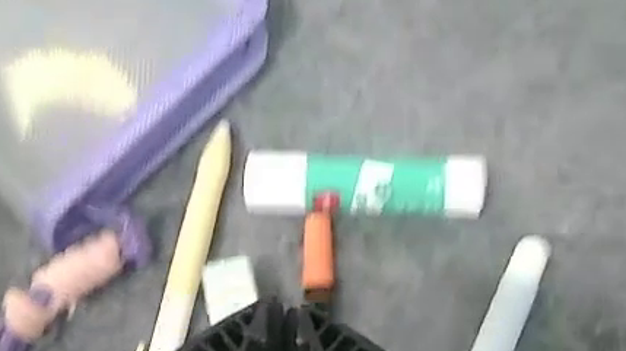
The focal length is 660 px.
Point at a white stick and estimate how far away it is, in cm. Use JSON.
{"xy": [501, 324], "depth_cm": 21.2}
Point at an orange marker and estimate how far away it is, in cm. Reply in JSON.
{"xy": [318, 251], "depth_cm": 22.5}
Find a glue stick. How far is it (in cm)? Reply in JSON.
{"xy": [365, 184], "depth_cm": 22.4}
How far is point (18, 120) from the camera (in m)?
0.269
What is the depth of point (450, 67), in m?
0.255
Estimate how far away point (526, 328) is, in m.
0.218
